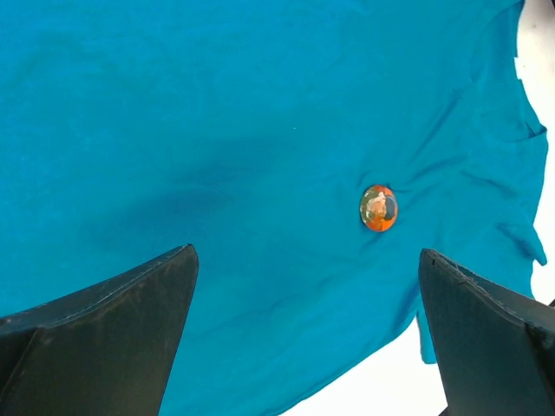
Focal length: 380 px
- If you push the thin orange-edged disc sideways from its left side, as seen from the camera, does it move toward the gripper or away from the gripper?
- Away from the gripper
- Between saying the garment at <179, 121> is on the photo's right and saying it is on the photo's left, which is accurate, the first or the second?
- The second
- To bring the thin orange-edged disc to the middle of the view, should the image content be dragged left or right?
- Left
